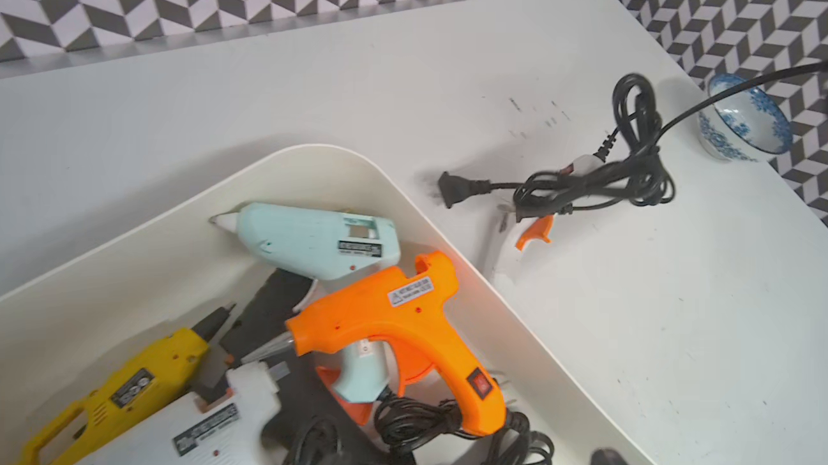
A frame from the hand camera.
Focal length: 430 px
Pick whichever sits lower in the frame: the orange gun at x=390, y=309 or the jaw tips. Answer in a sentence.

In the frame, the jaw tips appear lower than the orange gun at x=390, y=309.

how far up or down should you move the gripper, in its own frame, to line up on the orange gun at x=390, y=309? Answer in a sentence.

In gripper coordinates, the vertical correction needed to align with the orange gun at x=390, y=309 is 73 mm down.

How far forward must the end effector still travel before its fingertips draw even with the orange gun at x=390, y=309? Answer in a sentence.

The forward offset of the orange gun at x=390, y=309 from the gripper's fingertips along the gripper's pointing direction is 134 mm.

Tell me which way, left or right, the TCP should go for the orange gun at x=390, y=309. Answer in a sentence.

Aligning the TCP with the orange gun at x=390, y=309 requires a shift to the left.

